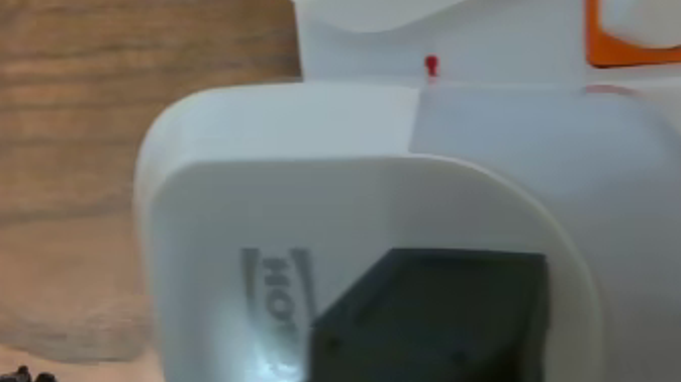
depth at the spot at pixel (540,61) - 90 millimetres
deeper object, the spot at pixel (621,249) vs the orange-framed switch seen at (665,3) - the orange-framed switch seen at (665,3)
depth at the spot at pixel (344,239) - 70 millimetres
